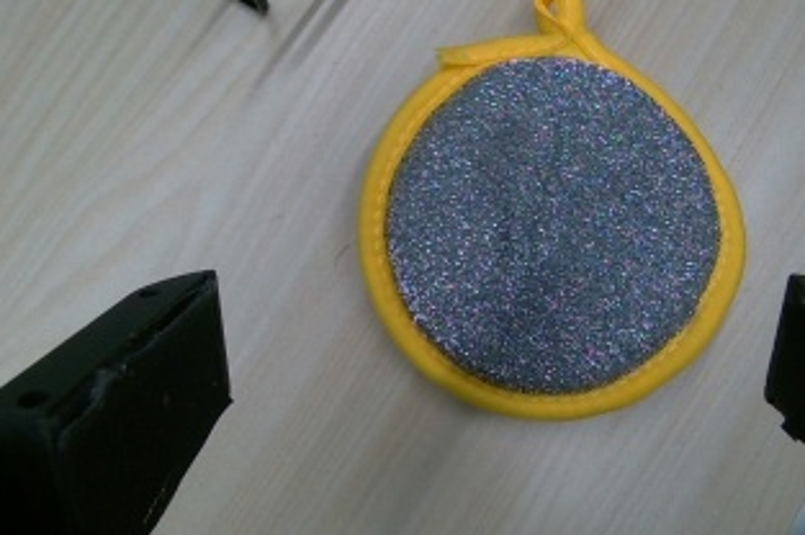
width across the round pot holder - 0.122 meters
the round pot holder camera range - 0.173 meters
